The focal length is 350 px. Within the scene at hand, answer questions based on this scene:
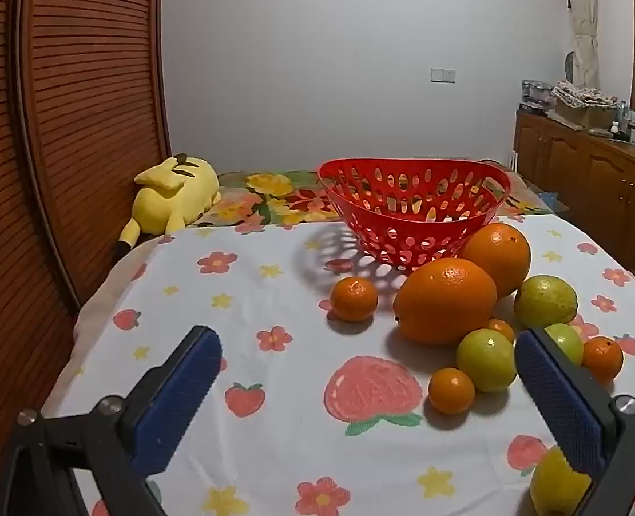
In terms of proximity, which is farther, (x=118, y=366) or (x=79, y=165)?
(x=79, y=165)

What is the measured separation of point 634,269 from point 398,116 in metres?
1.69

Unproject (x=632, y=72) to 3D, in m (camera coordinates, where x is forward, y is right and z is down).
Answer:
(1.185, 1.778, -1.044)

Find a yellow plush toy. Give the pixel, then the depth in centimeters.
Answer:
(175, 191), 100.8 centimeters

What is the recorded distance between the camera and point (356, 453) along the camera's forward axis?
0.731ft

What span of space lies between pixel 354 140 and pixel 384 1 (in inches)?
37.35

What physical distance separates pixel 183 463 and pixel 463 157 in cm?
248.2

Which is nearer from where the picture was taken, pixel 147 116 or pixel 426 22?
pixel 147 116

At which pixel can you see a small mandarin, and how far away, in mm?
(354,298), 330 mm

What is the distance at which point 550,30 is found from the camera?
1.69 metres

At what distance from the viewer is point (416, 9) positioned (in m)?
1.73

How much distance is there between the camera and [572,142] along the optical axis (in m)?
1.49

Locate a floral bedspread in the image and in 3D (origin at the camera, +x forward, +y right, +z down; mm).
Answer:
(281, 197), at (1354, -141, -232)

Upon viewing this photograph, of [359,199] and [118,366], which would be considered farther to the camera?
[359,199]

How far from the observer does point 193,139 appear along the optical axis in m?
2.18

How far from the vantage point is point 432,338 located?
28.3cm

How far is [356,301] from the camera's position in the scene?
1.080ft

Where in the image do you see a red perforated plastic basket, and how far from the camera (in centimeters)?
(413, 203), 53.0 centimeters

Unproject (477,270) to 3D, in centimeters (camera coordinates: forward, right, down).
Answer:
(28.4, 13.8, 1.3)

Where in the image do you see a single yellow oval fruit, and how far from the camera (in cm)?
(559, 483), 13.2 cm

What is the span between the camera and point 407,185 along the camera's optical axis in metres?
0.53

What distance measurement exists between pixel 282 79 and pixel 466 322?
210.4 cm
